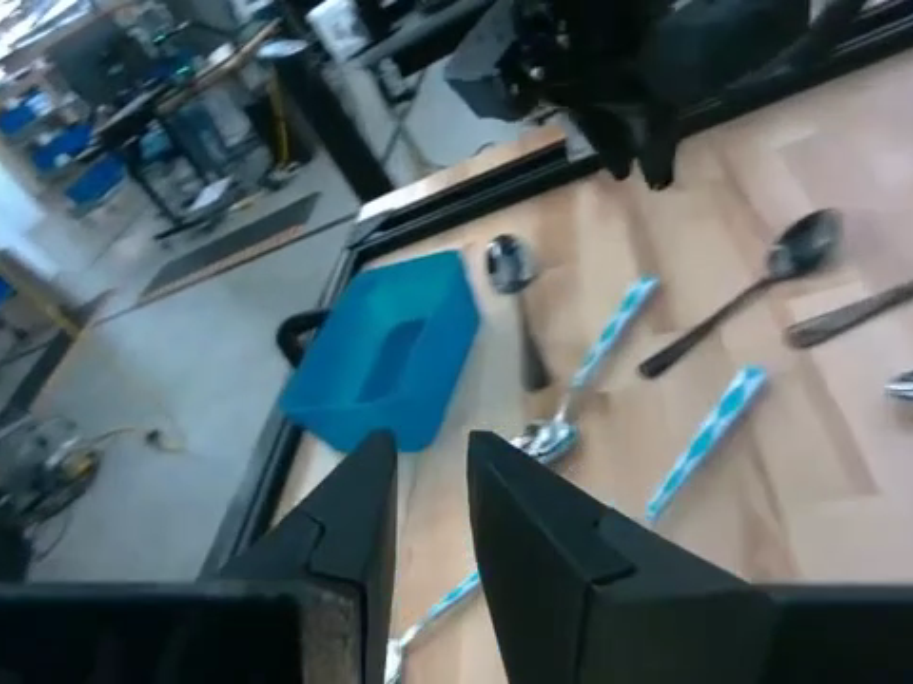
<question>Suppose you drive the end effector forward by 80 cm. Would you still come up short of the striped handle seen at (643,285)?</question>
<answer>no</answer>
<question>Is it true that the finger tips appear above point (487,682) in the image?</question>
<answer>yes</answer>
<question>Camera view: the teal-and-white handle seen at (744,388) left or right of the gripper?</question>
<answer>right</answer>
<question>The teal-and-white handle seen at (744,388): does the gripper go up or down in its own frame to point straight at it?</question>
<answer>down</answer>
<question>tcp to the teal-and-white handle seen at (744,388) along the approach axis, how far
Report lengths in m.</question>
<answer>about 0.239 m</answer>
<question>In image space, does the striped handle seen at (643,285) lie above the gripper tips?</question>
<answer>yes</answer>
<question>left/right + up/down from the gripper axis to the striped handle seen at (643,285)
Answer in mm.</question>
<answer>right: 197 mm and down: 62 mm</answer>
